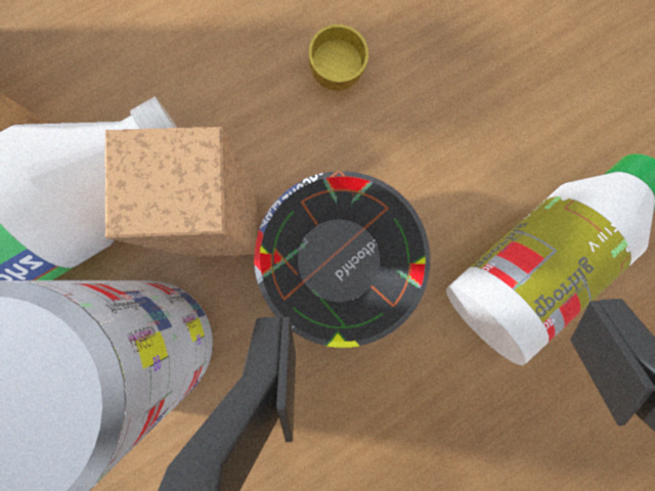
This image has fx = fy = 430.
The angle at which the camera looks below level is 84°.
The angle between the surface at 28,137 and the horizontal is 40°.
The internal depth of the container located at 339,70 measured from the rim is 11 millimeters.
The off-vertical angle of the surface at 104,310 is 0°.
